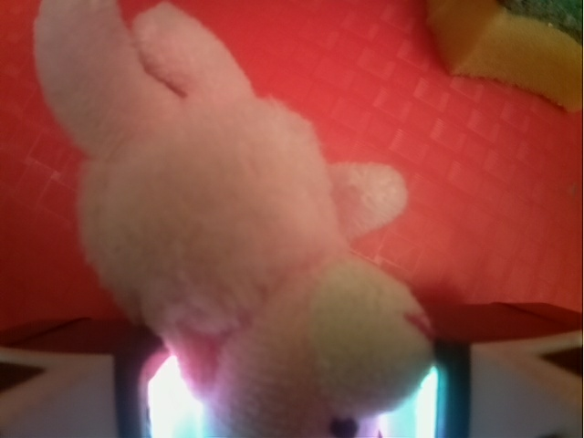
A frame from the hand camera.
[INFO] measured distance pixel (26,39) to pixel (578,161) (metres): 0.158
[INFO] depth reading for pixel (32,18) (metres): 0.070
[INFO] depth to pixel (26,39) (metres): 0.069
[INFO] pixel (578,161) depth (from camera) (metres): 0.080
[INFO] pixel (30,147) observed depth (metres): 0.067
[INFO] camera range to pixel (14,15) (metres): 0.070
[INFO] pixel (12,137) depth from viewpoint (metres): 0.068
